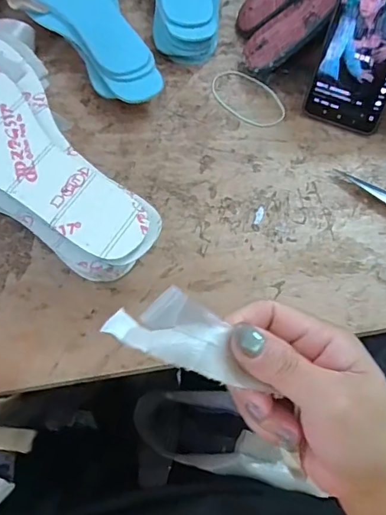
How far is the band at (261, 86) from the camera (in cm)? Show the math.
Endpoints: (216, 75), (281, 122)
True size ≈ 8.3 cm
Size in the image = sqrt((281 - 216)^2 + (122 - 75)^2) = 80 px
Focal length ≈ 470 px
Distance = focal length * true size / size in the image = 470 * 8.3 / 80 = 48.8 cm
